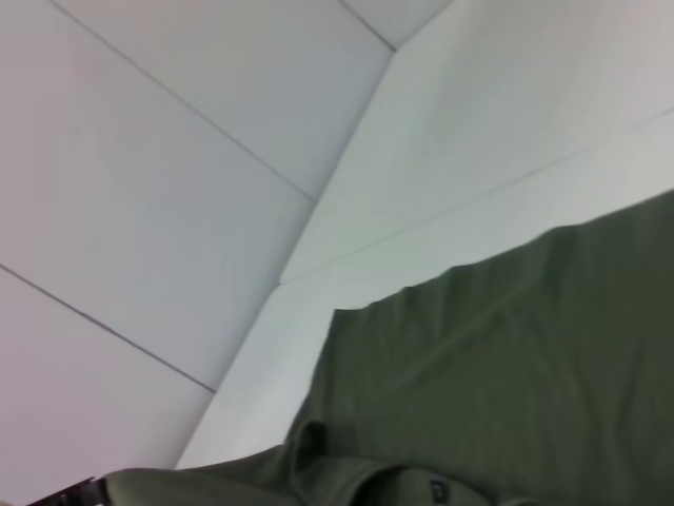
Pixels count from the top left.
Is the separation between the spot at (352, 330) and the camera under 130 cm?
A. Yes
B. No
A

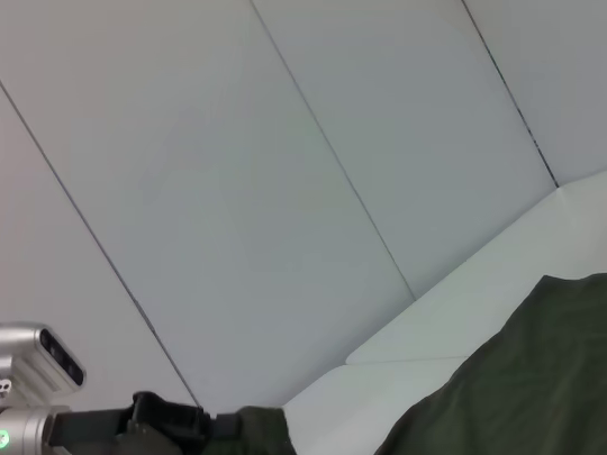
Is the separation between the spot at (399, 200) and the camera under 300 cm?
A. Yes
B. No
A

